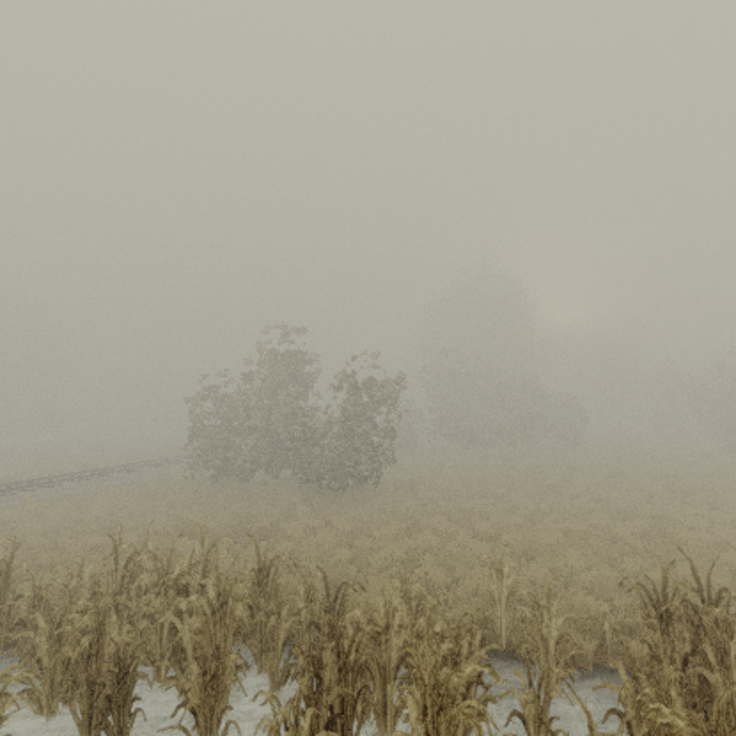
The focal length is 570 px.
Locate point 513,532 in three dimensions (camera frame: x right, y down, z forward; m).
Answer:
(3.72, 4.07, 14.64)

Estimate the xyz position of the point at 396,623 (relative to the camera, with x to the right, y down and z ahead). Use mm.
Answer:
(386, 3042, 7294)

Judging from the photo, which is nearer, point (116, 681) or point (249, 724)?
point (116, 681)

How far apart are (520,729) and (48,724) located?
592cm

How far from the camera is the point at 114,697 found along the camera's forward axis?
724cm

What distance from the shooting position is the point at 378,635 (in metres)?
7.27

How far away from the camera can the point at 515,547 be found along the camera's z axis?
13453mm

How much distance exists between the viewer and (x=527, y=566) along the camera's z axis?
1250cm

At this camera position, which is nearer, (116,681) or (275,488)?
(116,681)

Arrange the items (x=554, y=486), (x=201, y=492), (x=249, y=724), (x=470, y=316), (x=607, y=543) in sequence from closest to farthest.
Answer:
1. (x=249, y=724)
2. (x=607, y=543)
3. (x=554, y=486)
4. (x=201, y=492)
5. (x=470, y=316)

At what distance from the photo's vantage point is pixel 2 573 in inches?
389

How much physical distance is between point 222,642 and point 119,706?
1232 millimetres

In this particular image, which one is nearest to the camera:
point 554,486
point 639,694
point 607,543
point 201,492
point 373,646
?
point 639,694

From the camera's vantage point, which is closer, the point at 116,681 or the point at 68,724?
the point at 116,681

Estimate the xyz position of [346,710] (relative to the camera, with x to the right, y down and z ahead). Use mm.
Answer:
(-183, 3575, 6542)

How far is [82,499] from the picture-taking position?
23722mm
